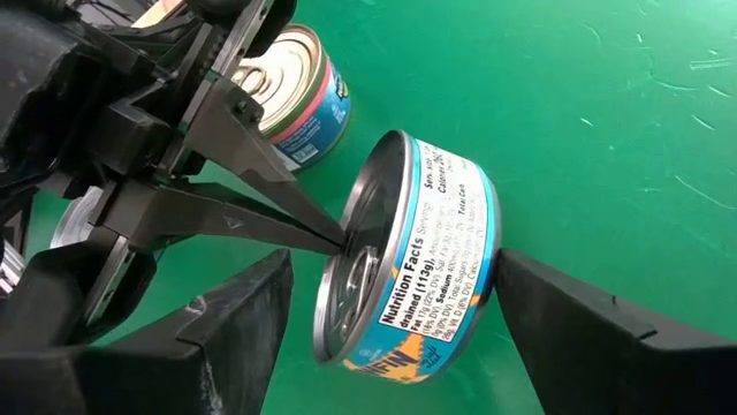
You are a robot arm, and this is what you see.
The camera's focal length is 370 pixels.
What's the z-distance of point [144, 195] from the camera?
Answer:
5.4 inches.
What is the range offset of point [249, 262] behind point [298, 238]?
Answer:
2.7 inches.
Need depth of point [54, 88] from the camera.
Answer:
3.7 inches.
Where along the depth axis is point [417, 312], counting from the camera?
Answer:
4.2 inches.
Distance from camera to point [309, 92]: does it exceed 4.9 inches? True or false?
Answer:
True.
Work out how far point [268, 193] is from the camera's viewpoint.
Answer:
6.0 inches.
